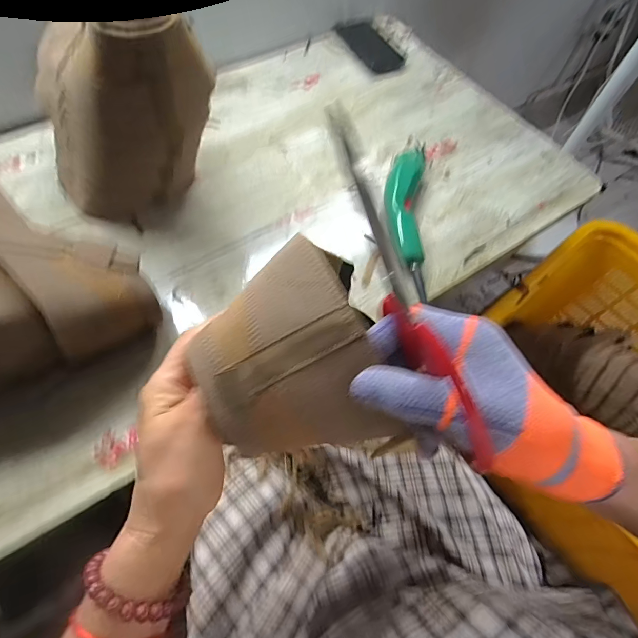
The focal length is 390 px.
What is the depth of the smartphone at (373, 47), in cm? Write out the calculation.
Opposite edges: (347, 21), (393, 72)
Physical size parallel to the image plane ≈ 14.0 cm
Apparent size = √((393 − 347)² + (72 − 21)²) = 69 px
Depth = focal length × physical size / apparent size = 390 × 14.0 / 69 = 79.1 cm
